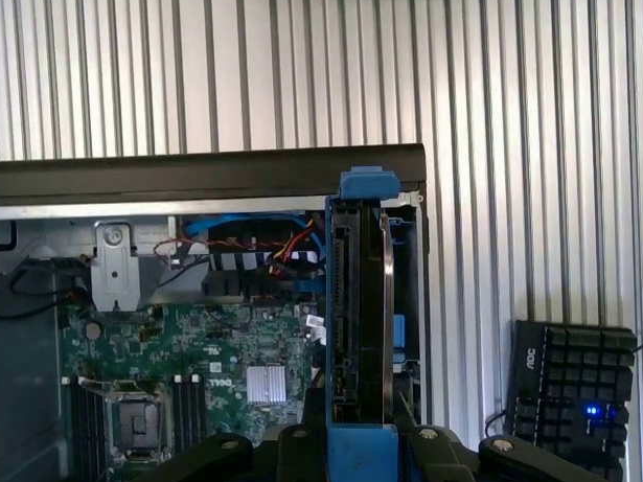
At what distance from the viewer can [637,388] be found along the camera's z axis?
18.62 inches

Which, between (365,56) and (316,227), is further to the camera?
(365,56)

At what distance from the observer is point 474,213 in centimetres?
48.5

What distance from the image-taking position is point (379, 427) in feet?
0.372

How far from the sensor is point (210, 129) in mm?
493

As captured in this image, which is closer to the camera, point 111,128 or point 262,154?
point 262,154

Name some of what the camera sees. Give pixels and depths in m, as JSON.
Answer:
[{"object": "black keyboard", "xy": [573, 389], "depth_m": 0.446}]

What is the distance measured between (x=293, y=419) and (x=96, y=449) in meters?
0.242

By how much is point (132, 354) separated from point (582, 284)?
0.541 metres

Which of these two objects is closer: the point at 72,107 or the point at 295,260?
the point at 295,260

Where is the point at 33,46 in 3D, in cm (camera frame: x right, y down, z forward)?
(-34.9, -23.6, 49.5)

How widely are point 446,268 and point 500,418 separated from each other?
191 mm

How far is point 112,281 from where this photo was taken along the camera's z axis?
1.311ft

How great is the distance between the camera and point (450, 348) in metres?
0.489

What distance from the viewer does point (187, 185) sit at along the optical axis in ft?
1.059

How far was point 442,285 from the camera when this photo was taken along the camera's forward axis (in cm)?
48.7

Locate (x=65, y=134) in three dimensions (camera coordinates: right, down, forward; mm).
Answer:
(-314, -131, 500)

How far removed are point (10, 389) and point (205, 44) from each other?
432mm
